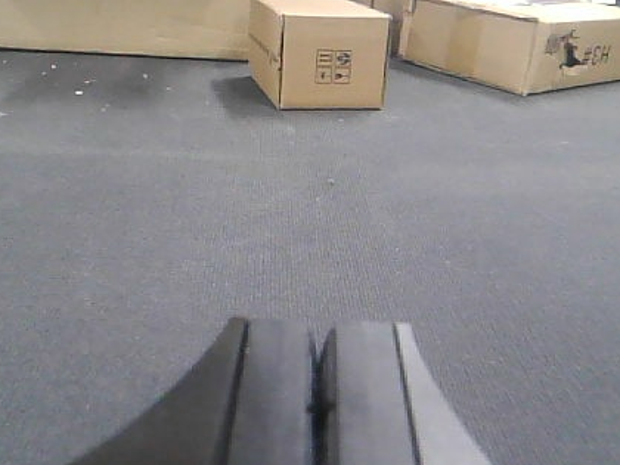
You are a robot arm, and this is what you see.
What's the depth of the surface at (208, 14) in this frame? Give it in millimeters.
Its depth is about 907 millimeters.

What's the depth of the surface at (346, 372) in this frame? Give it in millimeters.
Its depth is about 104 millimeters.

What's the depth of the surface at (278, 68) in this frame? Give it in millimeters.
Its depth is about 726 millimeters.

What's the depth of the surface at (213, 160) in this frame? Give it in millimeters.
Its depth is about 601 millimeters.

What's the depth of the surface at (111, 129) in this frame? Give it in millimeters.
Its depth is about 659 millimeters.

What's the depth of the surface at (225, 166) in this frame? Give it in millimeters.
Its depth is about 591 millimeters.

